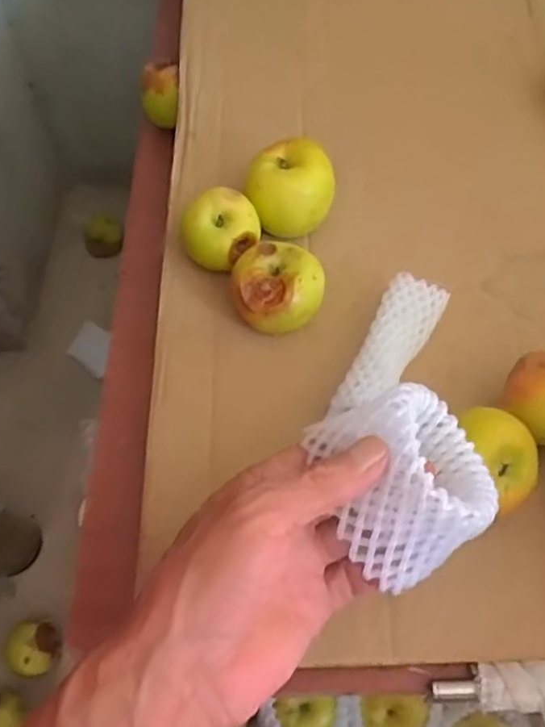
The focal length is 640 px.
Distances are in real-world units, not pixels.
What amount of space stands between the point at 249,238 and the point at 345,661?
257 millimetres

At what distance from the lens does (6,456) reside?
34.75 inches

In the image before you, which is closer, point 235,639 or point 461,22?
point 235,639

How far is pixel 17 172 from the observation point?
92.6cm

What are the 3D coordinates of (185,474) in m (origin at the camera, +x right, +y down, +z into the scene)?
(-0.050, 0.064, 0.377)

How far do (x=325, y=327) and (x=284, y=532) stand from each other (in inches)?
8.19

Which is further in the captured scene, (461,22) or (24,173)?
(24,173)

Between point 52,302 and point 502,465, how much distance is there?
79.5 cm

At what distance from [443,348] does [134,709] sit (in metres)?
0.302

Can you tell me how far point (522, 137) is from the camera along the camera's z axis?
0.545m

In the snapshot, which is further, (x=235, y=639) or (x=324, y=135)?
(x=324, y=135)

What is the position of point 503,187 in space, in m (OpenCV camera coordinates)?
(0.189, -0.144, 0.519)

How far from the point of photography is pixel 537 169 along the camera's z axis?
526 millimetres

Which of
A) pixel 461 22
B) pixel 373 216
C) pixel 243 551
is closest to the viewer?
pixel 243 551

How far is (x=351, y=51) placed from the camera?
0.580 m

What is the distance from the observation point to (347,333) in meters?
0.439

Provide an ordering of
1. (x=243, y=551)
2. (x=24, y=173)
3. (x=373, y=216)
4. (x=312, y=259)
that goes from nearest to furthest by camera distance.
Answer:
(x=243, y=551) → (x=312, y=259) → (x=373, y=216) → (x=24, y=173)

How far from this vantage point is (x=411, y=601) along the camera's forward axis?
349 millimetres

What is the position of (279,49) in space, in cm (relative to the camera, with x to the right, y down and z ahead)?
(0.6, -27.8, 56.4)

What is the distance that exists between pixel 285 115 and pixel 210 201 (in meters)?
0.164

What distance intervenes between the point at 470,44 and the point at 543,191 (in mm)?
193

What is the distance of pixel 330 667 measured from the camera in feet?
1.092

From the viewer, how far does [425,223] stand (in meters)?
0.498
